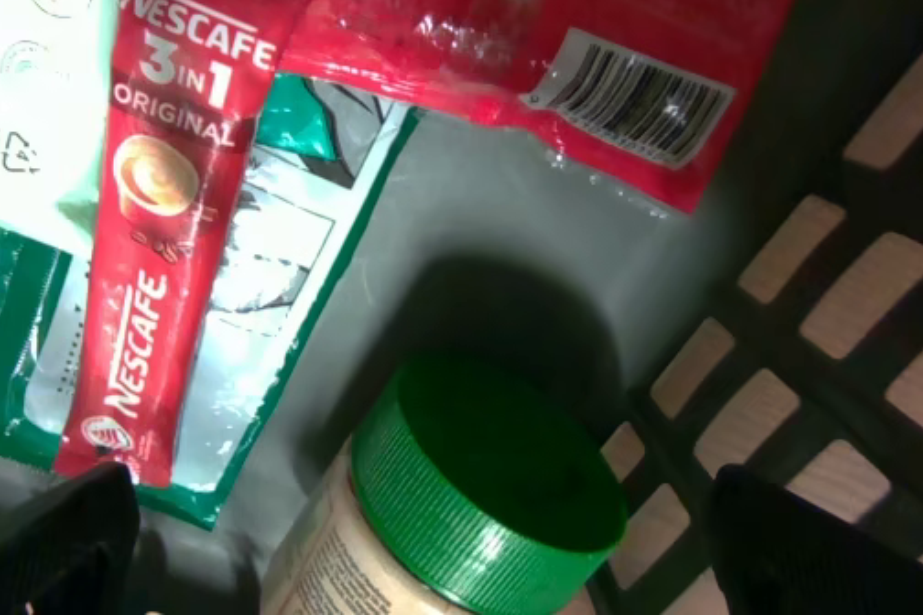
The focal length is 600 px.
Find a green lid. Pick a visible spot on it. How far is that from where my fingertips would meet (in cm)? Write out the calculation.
Where the fingertips would meet: pixel (407, 496), depth ≈ 9.5 cm
Green lid: pixel (489, 493), depth ≈ 14.0 cm
Ahead = object depth - fingertip depth = 14.0 - 9.5 = 4.5 cm
Right of the fingertips ≈ 1.9 cm
Down from the fingertips ≈ 1.5 cm
Distance = sqrt(ahead^2 + right^2 + down^2) = sqrt(4.5^2 + 1.9^2 + 1.5^2) = 5.1 cm
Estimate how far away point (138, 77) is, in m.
0.125
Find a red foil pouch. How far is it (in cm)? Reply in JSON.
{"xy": [213, 8], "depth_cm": 12.0}
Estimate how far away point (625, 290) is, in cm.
18.1
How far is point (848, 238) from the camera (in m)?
0.146
